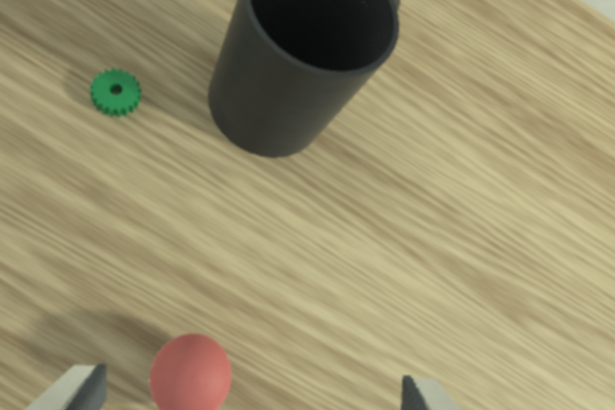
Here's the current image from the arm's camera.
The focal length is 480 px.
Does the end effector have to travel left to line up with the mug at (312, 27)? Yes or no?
no
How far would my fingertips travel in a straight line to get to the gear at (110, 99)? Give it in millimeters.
The gap is 212 millimeters.
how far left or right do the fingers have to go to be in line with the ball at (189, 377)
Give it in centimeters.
Looks like 3.4 centimeters to the left.
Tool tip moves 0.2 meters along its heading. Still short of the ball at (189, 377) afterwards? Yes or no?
no
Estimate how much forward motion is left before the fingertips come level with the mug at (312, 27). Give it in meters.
It's 0.200 meters.
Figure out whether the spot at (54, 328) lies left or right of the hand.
Going by the photo, left.
